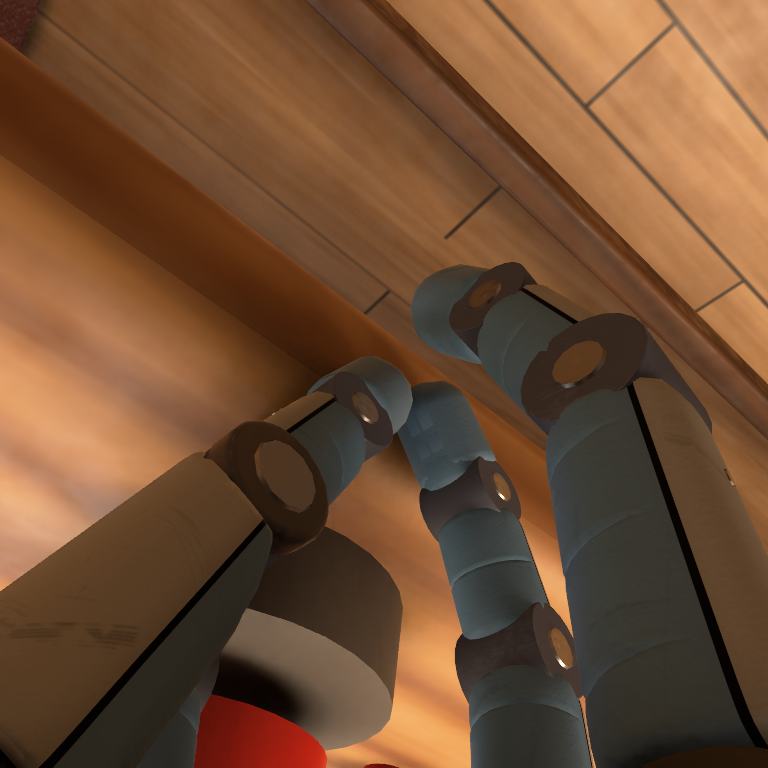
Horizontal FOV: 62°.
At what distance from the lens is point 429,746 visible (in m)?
0.256

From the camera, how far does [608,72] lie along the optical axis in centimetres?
79.2

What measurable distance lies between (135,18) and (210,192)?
0.781 ft

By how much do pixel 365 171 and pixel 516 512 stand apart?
0.846m

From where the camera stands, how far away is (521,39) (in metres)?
0.780

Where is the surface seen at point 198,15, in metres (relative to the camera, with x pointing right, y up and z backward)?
(-0.234, 0.466, -0.806)

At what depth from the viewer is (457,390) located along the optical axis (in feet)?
0.479

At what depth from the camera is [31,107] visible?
4.98 inches

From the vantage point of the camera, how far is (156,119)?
900 millimetres

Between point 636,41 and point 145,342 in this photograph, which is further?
point 636,41

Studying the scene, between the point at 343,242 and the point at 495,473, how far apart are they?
892 millimetres

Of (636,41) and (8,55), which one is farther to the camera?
(636,41)

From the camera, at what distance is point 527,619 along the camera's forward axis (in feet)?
0.378

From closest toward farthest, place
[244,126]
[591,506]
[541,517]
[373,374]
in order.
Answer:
[591,506], [373,374], [541,517], [244,126]

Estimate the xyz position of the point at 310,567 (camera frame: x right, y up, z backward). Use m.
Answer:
(-0.018, -0.045, -0.156)

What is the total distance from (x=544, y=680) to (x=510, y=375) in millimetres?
54

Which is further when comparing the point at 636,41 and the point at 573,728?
the point at 636,41

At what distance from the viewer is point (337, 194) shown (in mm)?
942

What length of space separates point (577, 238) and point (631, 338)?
0.652 meters

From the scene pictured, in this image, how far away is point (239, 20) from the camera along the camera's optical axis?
804 millimetres

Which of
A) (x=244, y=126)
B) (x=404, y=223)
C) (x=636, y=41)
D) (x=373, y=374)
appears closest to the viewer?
(x=373, y=374)

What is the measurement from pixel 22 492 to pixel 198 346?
0.080 m

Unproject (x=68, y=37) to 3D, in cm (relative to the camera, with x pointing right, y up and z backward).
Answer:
(-41.6, 45.7, -84.2)
